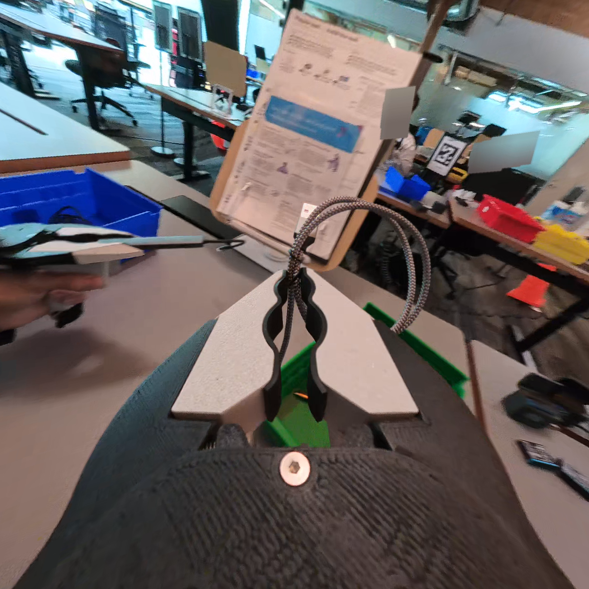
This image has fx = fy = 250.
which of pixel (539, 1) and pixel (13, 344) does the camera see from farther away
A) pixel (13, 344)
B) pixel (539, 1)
B
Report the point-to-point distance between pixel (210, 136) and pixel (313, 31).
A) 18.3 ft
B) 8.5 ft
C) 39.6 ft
B
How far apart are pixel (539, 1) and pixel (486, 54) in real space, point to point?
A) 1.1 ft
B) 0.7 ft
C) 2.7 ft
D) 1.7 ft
C
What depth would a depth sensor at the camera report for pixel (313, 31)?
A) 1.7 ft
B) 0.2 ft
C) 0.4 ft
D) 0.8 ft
A
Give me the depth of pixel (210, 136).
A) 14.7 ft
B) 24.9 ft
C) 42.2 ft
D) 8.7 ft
D
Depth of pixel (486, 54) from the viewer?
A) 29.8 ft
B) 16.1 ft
B
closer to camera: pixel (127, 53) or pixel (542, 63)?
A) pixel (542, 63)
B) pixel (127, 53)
B
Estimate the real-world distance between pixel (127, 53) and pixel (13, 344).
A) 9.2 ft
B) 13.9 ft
B
